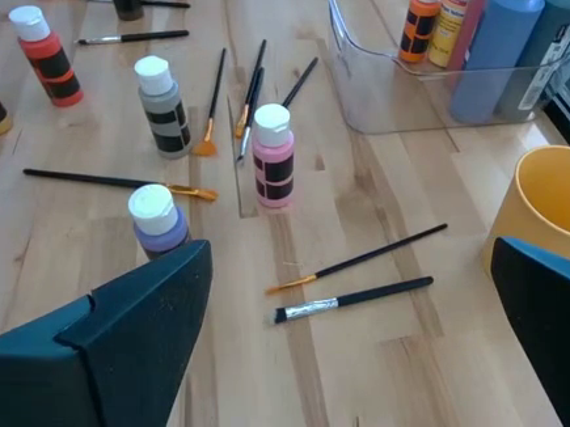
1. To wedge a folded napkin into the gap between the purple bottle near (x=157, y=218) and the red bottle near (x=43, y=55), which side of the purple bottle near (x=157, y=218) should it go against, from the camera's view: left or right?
left
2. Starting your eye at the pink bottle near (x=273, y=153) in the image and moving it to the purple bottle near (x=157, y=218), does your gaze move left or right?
left
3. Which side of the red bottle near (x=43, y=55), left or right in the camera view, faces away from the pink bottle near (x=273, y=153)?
left
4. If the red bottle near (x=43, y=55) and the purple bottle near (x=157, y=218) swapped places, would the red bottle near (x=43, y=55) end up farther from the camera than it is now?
no
